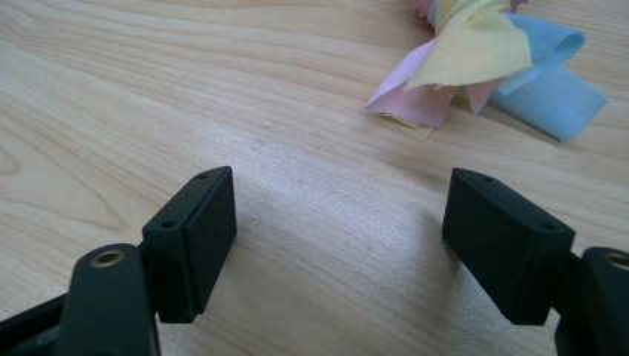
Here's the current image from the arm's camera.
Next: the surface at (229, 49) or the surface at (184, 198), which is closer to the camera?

the surface at (184, 198)

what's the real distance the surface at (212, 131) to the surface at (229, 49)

1.8 inches

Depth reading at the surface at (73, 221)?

4.2 inches

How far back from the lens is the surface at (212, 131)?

4.9 inches

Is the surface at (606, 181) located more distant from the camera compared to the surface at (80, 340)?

yep

